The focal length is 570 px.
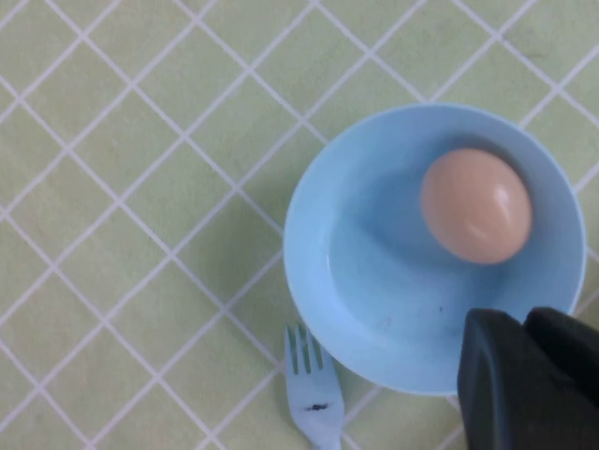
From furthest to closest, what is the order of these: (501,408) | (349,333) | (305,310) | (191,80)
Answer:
(191,80), (349,333), (305,310), (501,408)

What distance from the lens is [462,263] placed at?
279 mm

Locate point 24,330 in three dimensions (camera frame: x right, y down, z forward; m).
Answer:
(-0.148, 0.054, 0.308)

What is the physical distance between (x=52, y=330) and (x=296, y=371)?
132 mm

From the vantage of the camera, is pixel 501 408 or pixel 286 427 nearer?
pixel 501 408

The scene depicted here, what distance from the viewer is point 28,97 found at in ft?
1.067

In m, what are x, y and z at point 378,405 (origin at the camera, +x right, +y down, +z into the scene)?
(0.037, 0.085, 0.277)

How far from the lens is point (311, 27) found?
30.3cm

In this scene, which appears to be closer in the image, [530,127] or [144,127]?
[530,127]

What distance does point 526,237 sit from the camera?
24.5cm

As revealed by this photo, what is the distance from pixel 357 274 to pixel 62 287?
159 millimetres

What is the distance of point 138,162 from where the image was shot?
310 mm

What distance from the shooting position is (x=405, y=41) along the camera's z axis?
295 mm

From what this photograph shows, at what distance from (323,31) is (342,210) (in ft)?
0.317

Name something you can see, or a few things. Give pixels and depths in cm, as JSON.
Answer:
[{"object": "bowl", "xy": [364, 273], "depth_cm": 28.5}]

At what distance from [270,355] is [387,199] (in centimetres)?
9.9

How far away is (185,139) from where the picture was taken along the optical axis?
30.8 cm

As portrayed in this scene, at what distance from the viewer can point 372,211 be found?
28.6 cm
